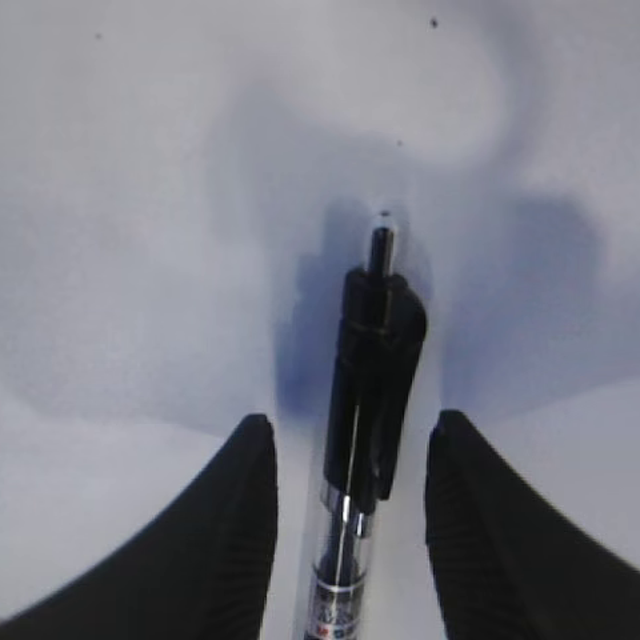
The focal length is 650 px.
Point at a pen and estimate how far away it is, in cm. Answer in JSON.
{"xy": [384, 320], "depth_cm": 11.6}
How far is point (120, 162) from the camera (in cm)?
11.7
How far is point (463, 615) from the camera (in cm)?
9.3
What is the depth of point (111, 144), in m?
0.116
